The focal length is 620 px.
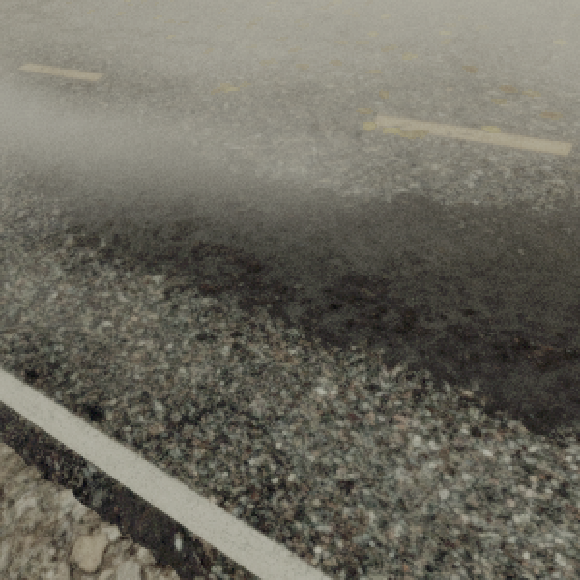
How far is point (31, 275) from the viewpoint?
15.1 feet

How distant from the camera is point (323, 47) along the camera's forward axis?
6834 millimetres

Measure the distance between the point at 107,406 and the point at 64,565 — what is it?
2.78ft

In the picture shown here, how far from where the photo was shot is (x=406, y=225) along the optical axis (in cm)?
456

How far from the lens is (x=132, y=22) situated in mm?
8282

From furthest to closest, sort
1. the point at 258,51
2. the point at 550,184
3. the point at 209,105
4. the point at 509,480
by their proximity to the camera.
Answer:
the point at 258,51 → the point at 209,105 → the point at 550,184 → the point at 509,480

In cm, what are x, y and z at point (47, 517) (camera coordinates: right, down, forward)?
(-136, 124, 348)

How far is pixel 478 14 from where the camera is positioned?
23.2 ft

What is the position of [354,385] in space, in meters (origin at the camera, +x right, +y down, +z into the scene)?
(0.32, 0.50, 3.72)

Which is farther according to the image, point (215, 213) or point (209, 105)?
point (209, 105)

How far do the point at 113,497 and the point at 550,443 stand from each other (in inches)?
87.2

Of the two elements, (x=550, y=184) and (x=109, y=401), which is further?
(x=550, y=184)

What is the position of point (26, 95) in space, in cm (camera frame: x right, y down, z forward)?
(-321, -236, 686)

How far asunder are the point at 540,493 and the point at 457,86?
3.84 metres

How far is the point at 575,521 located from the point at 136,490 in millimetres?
2051

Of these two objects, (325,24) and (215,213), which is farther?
(325,24)

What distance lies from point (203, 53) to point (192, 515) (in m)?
5.50

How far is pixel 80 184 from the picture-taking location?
17.6 ft

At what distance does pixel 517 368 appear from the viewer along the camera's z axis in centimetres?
372

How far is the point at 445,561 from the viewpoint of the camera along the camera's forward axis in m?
3.11

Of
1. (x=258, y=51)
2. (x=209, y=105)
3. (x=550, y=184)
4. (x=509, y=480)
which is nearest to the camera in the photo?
(x=509, y=480)

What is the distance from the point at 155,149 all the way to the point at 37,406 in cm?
276

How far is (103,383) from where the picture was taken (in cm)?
389
